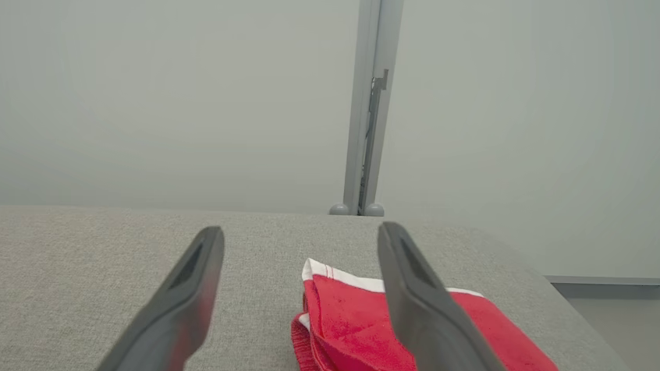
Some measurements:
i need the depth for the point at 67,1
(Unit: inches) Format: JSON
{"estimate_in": 24.0}

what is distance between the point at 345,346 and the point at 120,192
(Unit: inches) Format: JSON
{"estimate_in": 27.8}

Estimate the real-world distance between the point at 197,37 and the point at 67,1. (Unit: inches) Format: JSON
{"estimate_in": 8.7}

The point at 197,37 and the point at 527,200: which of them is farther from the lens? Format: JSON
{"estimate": "point at 527,200"}

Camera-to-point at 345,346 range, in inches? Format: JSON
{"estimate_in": 8.1}

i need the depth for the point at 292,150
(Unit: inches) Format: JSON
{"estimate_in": 29.4}

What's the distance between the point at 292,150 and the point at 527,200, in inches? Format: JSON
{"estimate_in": 19.7}

